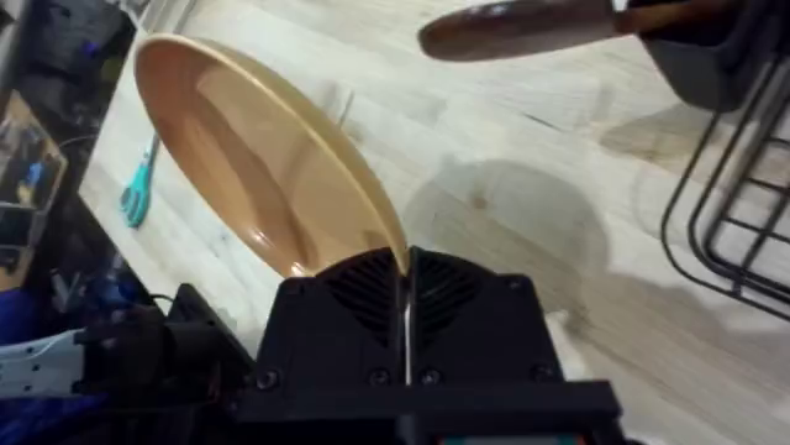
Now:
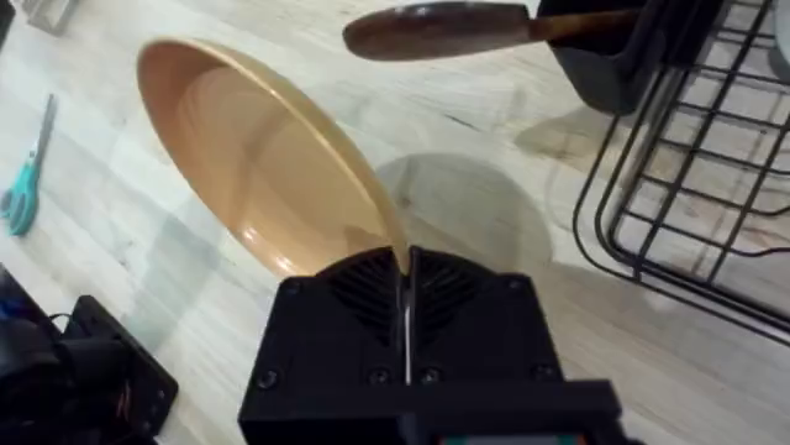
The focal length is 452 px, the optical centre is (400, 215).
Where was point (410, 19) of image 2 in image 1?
[484, 18]
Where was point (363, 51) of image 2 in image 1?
[437, 52]
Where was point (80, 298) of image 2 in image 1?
[182, 286]
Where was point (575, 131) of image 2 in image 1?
[669, 130]
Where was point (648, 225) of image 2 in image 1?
[753, 234]
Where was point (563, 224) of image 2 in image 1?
[651, 230]
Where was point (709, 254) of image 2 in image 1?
out of view
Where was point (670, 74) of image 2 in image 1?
[786, 65]
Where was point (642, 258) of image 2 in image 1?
[745, 271]
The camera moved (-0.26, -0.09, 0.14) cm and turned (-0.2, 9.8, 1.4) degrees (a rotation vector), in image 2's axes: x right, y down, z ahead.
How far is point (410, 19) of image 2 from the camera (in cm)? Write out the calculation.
In image 1: (484, 18)
Lens distortion: small
With the camera's turn undone = (484, 18) rotated by (0.2, -9.8, -1.4) degrees = (401, 18)
Shift in x = 401 - 410 = -9 px, too small to triangulate
Depth by eye ~ 15.3 cm
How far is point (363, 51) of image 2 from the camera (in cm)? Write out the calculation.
In image 1: (437, 52)
Lens distortion: small
With the camera's turn undone = (437, 52) rotated by (0.2, -9.8, -1.4) degrees = (355, 50)
Shift in x = 355 - 363 = -8 px, too small to triangulate
Depth by eye ~ 17.6 cm
